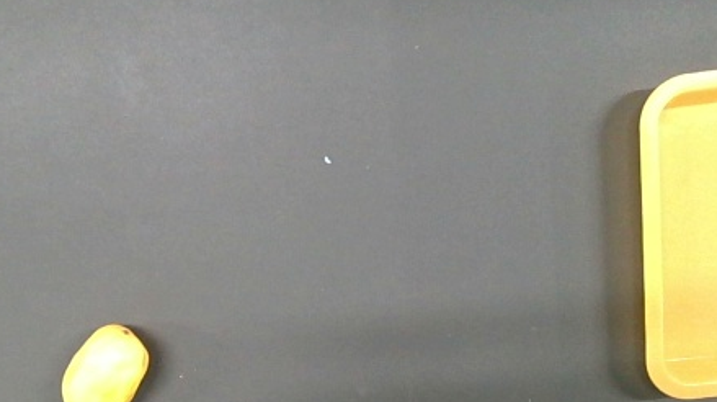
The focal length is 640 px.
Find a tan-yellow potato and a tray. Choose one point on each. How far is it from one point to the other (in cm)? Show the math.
Tan-yellow potato: pixel (106, 371), depth ≈ 50.5 cm
Tray: pixel (716, 126), depth ≈ 50.9 cm
Gap in the image plane ≈ 53.0 cm
Depth gap = 50.9 − 50.5 = 0.4 cm
Straight-line distance = √(gap in the image plane² + depth gap²) = √(53.0² + 0.4²) = 53.0 cm
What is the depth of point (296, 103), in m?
0.52
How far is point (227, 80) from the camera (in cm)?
51.8
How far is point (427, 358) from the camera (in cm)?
55.0
